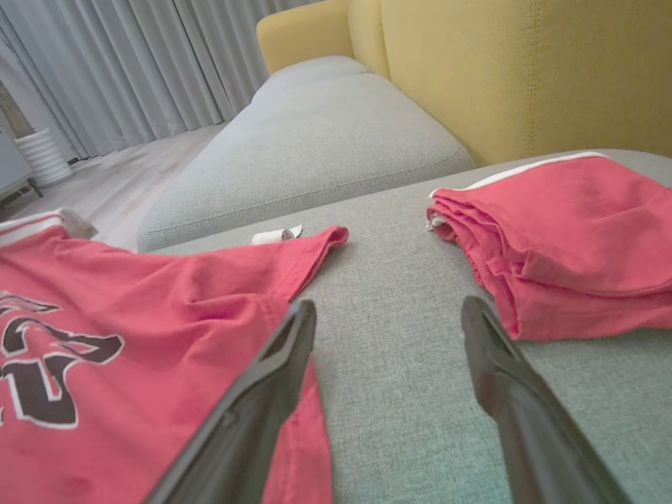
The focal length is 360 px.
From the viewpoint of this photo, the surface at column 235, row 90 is one hundred thirty-five inches away.
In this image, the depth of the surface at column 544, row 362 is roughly six inches.
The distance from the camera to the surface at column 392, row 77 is fifty-four inches.
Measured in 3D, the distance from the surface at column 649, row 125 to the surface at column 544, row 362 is twenty inches.
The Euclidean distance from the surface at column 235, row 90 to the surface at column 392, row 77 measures ninety-six inches.
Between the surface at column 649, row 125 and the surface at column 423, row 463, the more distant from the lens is the surface at column 649, row 125.
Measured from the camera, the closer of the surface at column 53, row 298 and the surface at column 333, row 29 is the surface at column 53, row 298.
